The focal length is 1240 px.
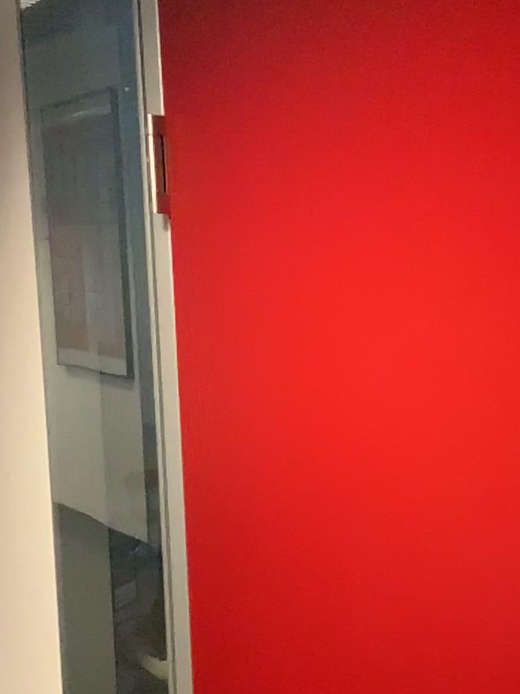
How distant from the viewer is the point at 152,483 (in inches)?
81.6

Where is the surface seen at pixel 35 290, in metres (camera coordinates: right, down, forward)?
(-0.37, -0.09, 2.06)

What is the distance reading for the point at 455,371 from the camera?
1.08 meters

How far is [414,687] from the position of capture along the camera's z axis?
1168 mm

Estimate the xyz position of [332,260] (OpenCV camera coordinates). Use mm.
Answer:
(73, -86, 1240)

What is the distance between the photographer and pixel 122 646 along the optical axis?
210 cm

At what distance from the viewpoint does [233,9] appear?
54.3 inches

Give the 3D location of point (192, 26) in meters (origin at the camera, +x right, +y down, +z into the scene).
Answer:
(-0.08, -0.37, 1.48)

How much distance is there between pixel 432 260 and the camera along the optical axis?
1093 mm

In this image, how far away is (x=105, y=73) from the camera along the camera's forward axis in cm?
204

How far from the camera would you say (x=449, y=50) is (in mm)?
1053

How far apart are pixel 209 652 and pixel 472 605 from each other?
0.59 m

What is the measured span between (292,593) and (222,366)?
0.29m

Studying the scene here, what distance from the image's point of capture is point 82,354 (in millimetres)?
2084
